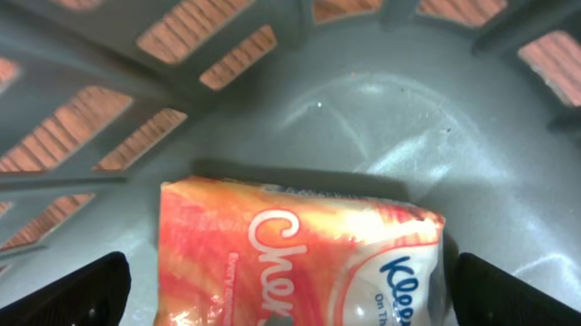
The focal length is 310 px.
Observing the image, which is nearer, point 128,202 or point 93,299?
point 93,299

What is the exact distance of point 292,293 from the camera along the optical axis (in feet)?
0.259

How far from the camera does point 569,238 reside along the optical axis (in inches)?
3.69

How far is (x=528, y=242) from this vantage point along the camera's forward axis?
0.318ft

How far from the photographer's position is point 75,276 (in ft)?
0.245

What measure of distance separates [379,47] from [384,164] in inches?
1.44

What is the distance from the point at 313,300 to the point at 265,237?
0.066 ft

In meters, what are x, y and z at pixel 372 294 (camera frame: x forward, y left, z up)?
(0.078, -0.021, -0.033)

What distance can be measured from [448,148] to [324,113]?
41 mm

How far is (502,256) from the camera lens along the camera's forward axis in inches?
3.87

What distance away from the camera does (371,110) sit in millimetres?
99

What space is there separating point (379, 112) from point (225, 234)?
0.060m

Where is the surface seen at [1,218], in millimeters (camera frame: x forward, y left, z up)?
(75, 71, -14)

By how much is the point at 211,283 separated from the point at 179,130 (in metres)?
0.049

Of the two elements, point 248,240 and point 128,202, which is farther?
point 128,202

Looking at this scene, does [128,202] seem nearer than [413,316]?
No

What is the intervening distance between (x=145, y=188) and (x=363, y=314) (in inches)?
3.06

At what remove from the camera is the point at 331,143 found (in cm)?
10.1

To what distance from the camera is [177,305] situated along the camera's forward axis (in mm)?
80

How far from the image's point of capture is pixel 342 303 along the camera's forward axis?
7.8cm

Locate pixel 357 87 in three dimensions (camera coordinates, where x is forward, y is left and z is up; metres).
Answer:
(0.099, -0.021, 0.024)
